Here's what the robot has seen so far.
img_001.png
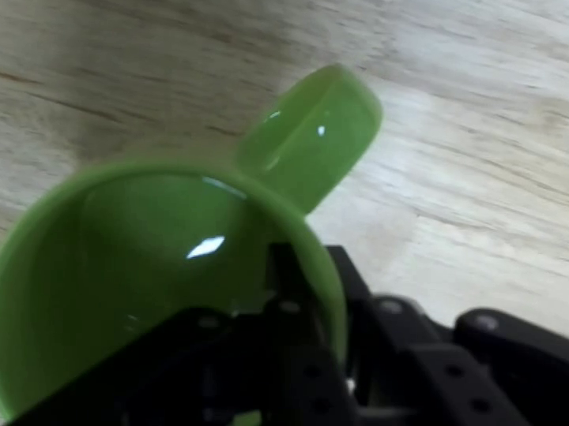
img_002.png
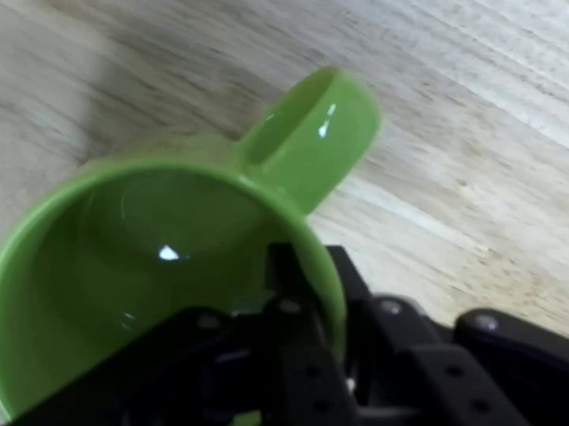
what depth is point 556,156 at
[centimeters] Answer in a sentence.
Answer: It's about 25.9 cm away.
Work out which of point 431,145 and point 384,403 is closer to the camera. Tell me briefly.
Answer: Closer: point 384,403
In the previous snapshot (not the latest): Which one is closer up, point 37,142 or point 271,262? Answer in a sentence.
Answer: Point 271,262 is closer to the camera.
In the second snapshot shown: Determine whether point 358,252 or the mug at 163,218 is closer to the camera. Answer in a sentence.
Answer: The mug at 163,218 is in front.
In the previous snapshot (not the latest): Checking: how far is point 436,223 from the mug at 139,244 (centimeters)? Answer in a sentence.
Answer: It comes to 13.6 cm.
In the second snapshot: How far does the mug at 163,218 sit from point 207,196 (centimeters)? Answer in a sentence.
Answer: My estimate is 1.9 cm.
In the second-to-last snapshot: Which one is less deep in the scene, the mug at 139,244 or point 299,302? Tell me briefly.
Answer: Point 299,302.
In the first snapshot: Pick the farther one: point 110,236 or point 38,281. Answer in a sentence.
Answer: Point 110,236 sits farther back.
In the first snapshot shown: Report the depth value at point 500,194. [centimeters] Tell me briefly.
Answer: Roughly 27.4 cm from the viewpoint.
